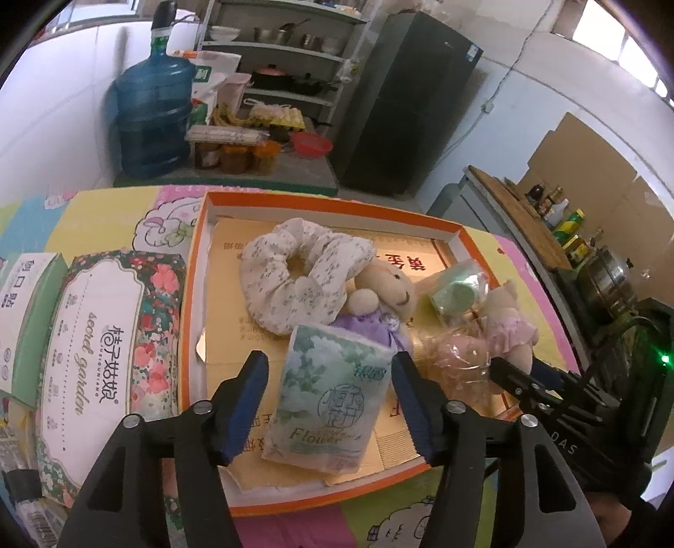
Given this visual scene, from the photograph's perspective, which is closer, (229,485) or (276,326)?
(229,485)

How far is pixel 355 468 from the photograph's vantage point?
11.7 cm

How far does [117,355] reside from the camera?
8.2cm

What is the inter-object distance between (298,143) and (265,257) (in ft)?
3.141

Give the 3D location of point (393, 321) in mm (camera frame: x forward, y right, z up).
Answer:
(165, 40, -21)

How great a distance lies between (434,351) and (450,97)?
1.986m

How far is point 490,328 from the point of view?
0.567 feet

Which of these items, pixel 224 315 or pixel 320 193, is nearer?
pixel 224 315

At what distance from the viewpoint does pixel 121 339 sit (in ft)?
0.284

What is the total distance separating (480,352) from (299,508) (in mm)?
157

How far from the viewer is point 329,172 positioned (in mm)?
922

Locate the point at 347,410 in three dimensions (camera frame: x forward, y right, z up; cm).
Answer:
(11.8, 0.7, -6.0)

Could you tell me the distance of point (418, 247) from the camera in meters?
0.289

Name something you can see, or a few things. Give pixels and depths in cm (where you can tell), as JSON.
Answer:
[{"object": "orange tray", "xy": [320, 502], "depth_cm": 9.4}, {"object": "floral scrunchie", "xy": [295, 274]}, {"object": "blue water jug", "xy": [152, 118]}, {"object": "bag", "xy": [457, 291], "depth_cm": 19.8}, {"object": "green tissue pack", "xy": [329, 401], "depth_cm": 11.6}]

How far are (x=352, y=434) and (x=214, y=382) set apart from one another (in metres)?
0.087

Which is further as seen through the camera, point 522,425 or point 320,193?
point 320,193

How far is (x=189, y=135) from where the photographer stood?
25.28 inches

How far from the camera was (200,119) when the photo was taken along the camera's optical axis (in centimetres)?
79.4
